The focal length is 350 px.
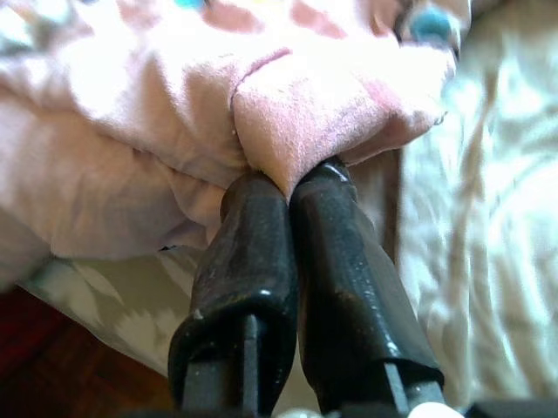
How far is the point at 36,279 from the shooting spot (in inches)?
9.84

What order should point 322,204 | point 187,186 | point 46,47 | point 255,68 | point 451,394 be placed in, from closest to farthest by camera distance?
point 322,204
point 255,68
point 187,186
point 451,394
point 46,47

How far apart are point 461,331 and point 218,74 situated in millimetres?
175

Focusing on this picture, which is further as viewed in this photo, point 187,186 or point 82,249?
point 82,249

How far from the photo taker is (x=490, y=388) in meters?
0.171

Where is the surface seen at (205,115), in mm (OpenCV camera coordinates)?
(-19, -25, 93)

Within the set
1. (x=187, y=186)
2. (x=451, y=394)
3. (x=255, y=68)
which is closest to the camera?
(x=255, y=68)

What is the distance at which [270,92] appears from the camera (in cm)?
8.2

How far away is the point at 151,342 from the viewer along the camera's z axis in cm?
23.1

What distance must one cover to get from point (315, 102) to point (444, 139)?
173 mm

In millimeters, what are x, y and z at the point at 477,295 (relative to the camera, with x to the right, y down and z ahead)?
(109, 48, 184)

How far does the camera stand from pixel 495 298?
18.3cm

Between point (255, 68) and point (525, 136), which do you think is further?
point (525, 136)

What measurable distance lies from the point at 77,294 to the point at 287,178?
0.231 m

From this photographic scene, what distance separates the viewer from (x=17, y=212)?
19.7cm

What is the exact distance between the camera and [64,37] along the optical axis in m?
0.222

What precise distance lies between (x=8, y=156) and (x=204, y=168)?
15.6 centimetres

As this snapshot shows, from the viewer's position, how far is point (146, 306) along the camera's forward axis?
0.230m

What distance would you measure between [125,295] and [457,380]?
20.5cm

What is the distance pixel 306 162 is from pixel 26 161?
18.6cm

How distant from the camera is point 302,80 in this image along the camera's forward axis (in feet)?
0.282

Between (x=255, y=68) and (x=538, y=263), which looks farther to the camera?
(x=538, y=263)

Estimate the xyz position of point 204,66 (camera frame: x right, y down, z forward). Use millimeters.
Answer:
(-20, -39, 96)
